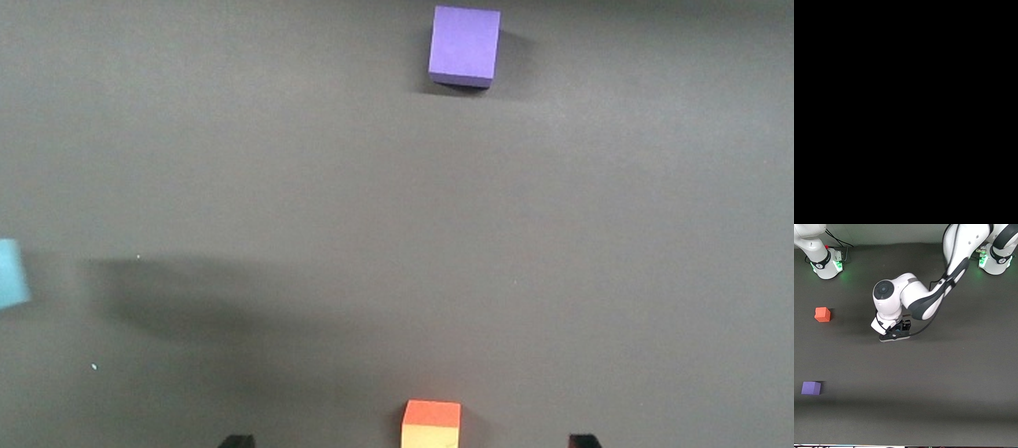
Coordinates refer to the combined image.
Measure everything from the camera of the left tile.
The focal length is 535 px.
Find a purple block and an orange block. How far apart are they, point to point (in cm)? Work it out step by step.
Purple block: pixel (464, 44), depth ≈ 49.4 cm
Orange block: pixel (431, 440), depth ≈ 56.6 cm
Difference in the image plane ≈ 39.2 cm
Depth difference = 56.6 − 49.4 = 7.2 cm
Distance = √(difference in the image plane² + depth difference²) = √(39.2² + 7.2²) = 39.9 cm
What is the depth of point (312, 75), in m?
0.564
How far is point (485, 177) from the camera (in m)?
0.572
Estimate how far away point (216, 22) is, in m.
0.560
